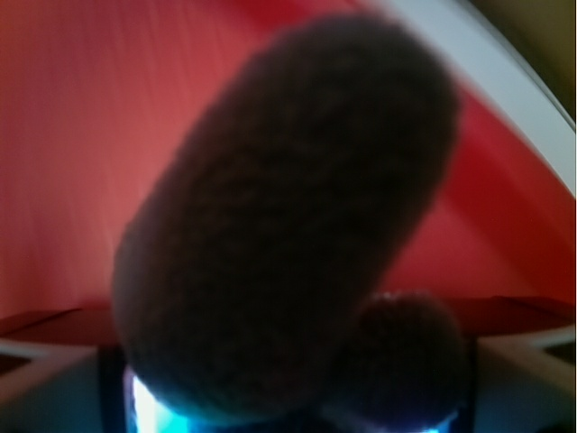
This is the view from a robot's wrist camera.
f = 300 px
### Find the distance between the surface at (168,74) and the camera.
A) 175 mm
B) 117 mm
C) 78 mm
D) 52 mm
C

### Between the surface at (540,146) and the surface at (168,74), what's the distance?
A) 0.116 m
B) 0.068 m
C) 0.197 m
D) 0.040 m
A

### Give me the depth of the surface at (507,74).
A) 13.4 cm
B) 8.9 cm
B

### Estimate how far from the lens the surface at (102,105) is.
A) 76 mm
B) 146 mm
A

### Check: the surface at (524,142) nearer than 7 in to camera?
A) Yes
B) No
A

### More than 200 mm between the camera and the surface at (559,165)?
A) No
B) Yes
A

